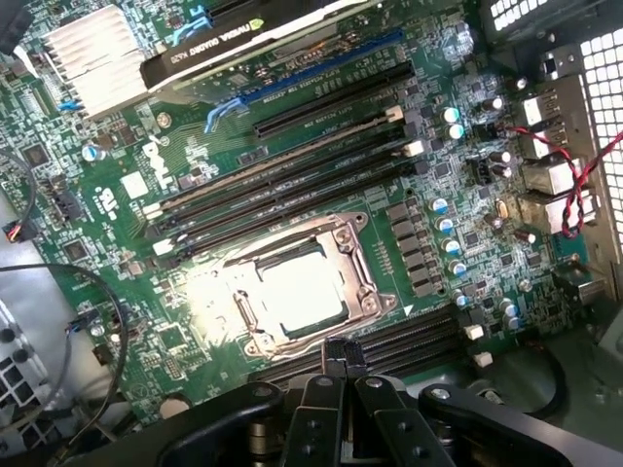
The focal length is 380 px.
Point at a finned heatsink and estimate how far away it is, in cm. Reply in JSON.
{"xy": [92, 58], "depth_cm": 19.5}
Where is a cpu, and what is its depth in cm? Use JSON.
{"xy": [302, 290], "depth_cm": 22.9}
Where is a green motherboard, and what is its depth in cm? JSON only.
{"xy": [127, 185], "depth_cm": 22.2}
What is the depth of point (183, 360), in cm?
25.1
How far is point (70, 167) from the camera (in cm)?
22.0
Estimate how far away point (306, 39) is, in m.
0.14
